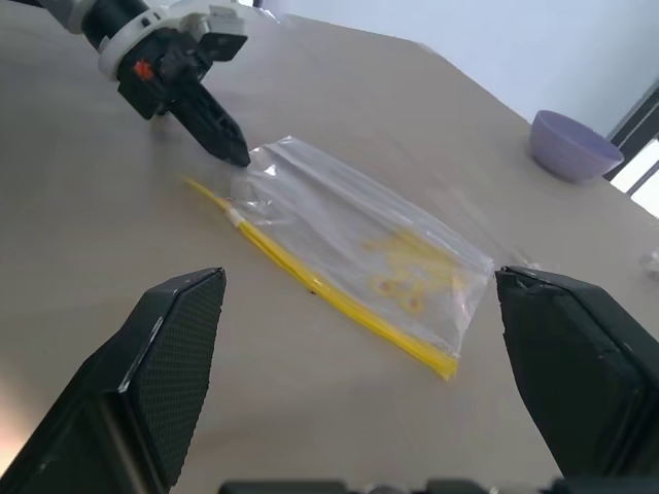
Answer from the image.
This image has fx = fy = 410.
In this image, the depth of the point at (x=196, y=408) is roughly 82 millimetres.
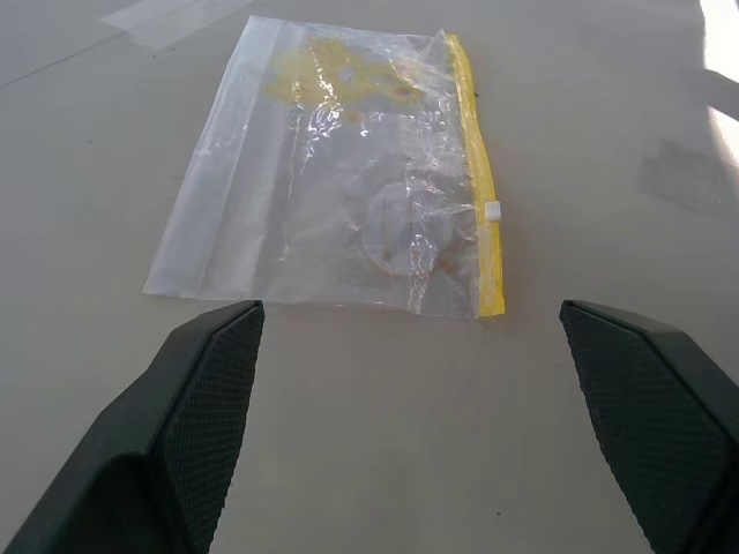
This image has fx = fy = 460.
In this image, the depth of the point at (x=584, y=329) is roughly 95 millimetres.
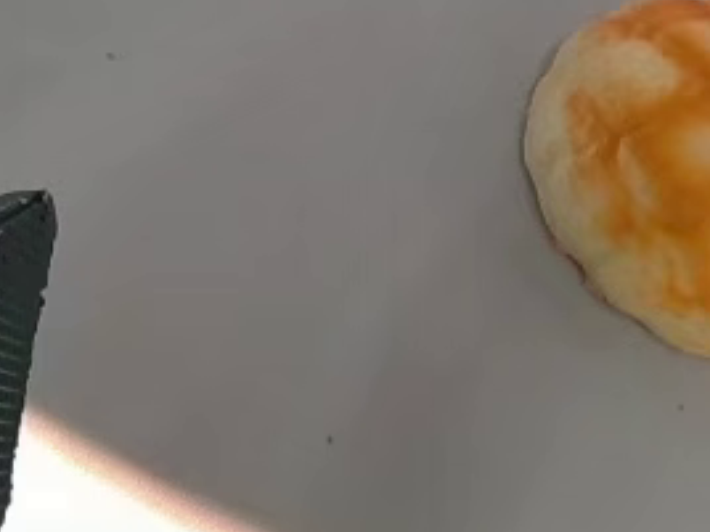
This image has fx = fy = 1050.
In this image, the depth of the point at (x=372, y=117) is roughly 238 millimetres.
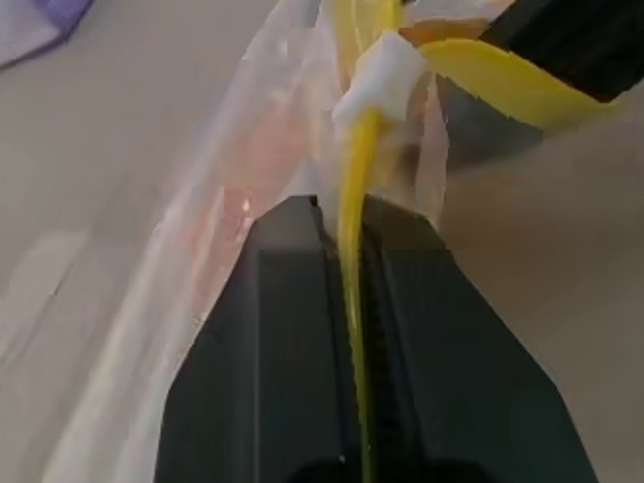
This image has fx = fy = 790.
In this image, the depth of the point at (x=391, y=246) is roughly 78 millimetres.
